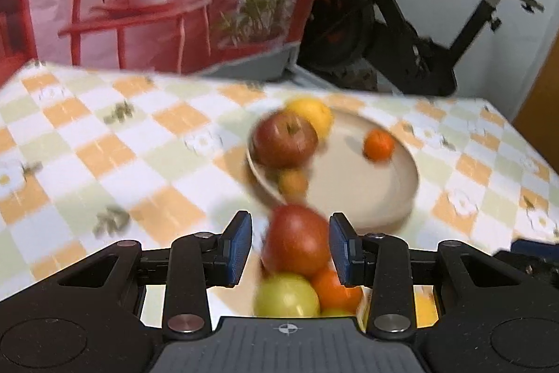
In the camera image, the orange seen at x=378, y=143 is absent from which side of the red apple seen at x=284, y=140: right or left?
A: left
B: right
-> A: left
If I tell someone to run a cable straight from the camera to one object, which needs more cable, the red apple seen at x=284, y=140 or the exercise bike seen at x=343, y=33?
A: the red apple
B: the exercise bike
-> B: the exercise bike
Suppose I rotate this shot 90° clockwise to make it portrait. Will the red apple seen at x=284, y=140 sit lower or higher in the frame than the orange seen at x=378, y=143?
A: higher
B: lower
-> A: higher
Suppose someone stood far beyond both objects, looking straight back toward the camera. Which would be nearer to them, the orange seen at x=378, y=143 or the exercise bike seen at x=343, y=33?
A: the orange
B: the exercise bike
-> B: the exercise bike
